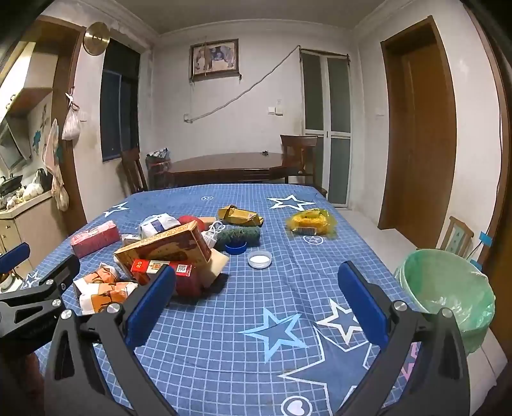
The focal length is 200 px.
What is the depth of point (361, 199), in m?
2.31
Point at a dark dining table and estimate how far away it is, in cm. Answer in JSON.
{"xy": [231, 167], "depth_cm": 120.4}
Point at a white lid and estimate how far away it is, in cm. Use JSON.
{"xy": [260, 258], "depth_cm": 33.6}
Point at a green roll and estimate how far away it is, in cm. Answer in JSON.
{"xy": [238, 236], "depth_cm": 36.0}
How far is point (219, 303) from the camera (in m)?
0.24
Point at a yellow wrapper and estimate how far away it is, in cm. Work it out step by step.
Position in the image: (313, 221)
Edge pixels: (286, 221), (336, 221)
Span in the image = 336 - 286 = 50 px
Actual span ≈ 10.8 cm
Depth = focal length × actual span / span in the image = 200 × 10.8 / 50 = 43.2 cm
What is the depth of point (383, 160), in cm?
174.7
